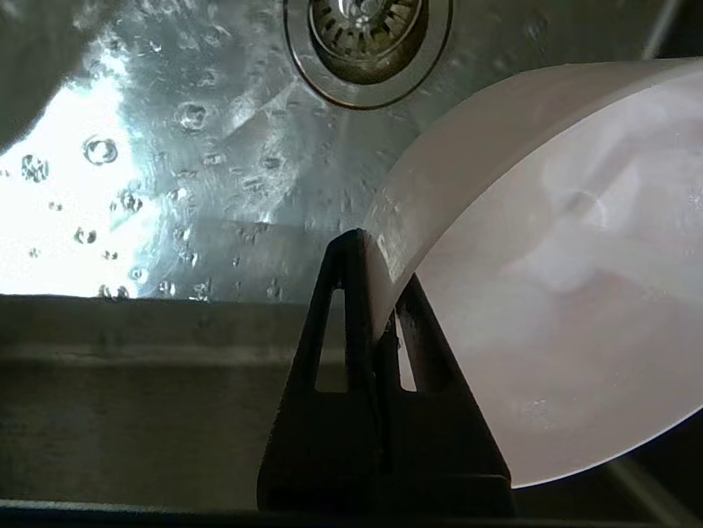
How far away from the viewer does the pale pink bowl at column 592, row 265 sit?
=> about 7.1 in
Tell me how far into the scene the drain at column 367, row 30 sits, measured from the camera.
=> about 12.9 in
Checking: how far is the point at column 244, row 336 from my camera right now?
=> about 15.2 in
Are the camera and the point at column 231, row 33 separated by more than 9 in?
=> yep
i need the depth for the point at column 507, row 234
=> about 7.0 in
